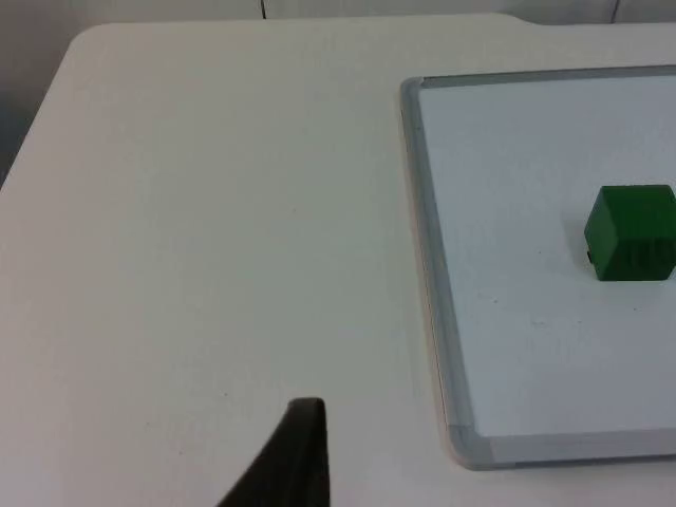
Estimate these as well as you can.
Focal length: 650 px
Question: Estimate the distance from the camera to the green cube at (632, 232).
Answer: about 43.3cm

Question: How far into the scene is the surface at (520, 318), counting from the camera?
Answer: about 45.4cm

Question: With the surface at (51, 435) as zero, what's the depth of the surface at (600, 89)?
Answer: about 21.0cm

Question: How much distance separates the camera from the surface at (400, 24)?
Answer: about 71.0cm

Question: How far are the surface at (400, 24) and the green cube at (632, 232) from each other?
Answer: about 38.8cm

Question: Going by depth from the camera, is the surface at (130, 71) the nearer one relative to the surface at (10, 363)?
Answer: nope

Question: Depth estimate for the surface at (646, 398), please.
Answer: about 41.2cm

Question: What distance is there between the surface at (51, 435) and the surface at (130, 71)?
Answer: about 40.0cm

